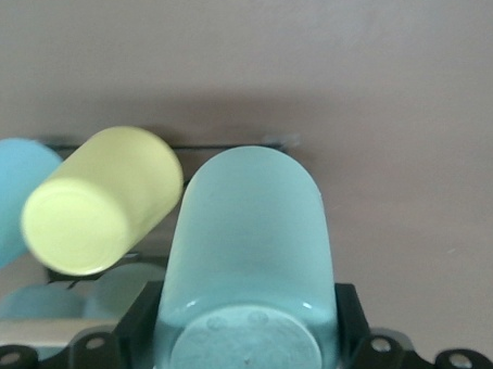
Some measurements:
From which side should air be blown at the yellow cup to move it away from the photo's middle, right or left? Return JSON. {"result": "right"}
Which way should the yellow cup slide to get closer to the centre of the photo, right or left? Return JSON. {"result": "right"}
